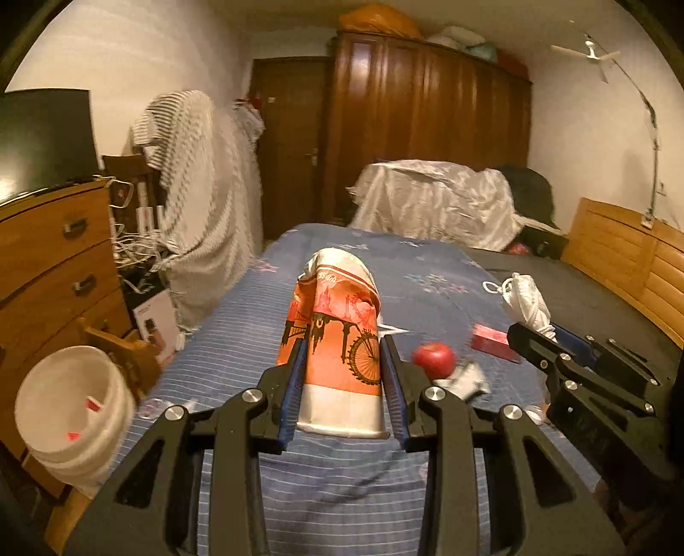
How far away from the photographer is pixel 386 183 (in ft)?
5.172

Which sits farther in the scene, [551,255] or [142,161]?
[551,255]

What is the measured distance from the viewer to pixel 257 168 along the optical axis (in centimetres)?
229.6

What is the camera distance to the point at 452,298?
75.9 cm

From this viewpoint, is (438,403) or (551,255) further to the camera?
(551,255)

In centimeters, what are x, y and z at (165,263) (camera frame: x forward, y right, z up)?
(98.9, -80.6, 8.9)

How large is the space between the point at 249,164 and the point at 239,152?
0.297 metres

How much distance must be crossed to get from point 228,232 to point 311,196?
136.1cm

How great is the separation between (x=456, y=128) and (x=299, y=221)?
6.138ft

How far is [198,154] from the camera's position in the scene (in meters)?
1.177

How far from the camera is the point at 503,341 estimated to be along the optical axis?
1.629 feet

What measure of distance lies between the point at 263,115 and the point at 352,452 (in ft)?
9.938

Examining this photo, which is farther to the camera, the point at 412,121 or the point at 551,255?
the point at 412,121

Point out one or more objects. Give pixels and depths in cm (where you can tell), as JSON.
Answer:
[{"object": "wooden dresser", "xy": [56, 256]}, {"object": "dark wardrobe", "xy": [427, 128], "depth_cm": 190.5}, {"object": "striped cloth", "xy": [200, 192], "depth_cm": 122.3}, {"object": "red apple", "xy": [432, 358], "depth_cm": 40.7}, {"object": "white bucket", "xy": [72, 410]}, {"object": "crumpled white scrap", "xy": [468, 380], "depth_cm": 36.9}]

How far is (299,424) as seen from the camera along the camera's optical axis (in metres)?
0.088

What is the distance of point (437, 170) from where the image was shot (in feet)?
5.654

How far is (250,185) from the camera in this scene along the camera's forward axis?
204.3cm

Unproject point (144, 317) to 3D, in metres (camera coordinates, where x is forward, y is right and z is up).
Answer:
(0.915, -0.886, -0.154)
